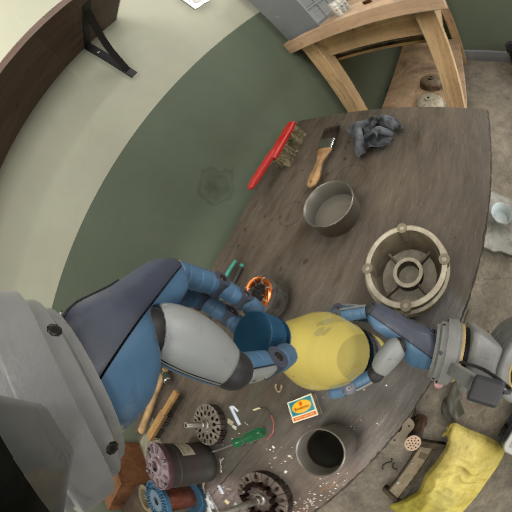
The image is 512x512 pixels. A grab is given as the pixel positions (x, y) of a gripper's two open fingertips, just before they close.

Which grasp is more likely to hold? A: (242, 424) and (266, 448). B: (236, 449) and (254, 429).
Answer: A

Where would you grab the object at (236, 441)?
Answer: [[246, 428], [255, 447]]

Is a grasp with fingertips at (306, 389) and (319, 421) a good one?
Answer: No

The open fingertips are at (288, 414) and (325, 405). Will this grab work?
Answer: Yes

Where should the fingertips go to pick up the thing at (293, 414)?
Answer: [[288, 421], [325, 393]]

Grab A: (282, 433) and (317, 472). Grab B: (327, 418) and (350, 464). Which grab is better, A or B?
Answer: B

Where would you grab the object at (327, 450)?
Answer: [[320, 421], [349, 464]]

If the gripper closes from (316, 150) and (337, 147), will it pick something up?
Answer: Yes

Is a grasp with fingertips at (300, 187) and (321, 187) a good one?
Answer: No

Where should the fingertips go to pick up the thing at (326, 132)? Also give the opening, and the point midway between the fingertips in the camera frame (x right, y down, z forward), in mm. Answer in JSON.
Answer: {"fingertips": [[314, 157], [334, 153]], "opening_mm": 64, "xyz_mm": [180, -265, 552]}

